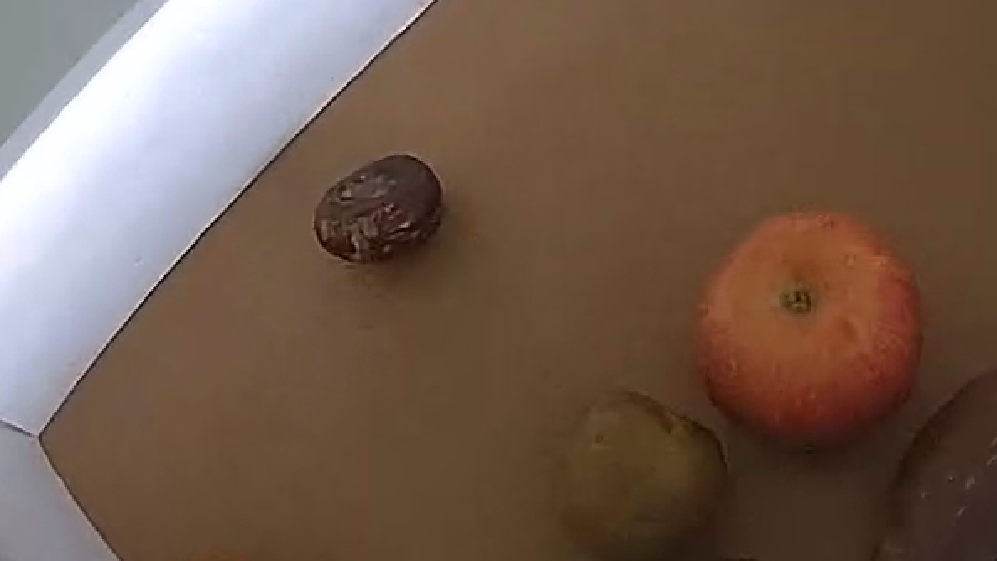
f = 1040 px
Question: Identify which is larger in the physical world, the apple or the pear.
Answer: the apple

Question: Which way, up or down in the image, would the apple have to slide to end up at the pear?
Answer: down

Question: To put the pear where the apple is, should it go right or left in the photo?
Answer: right

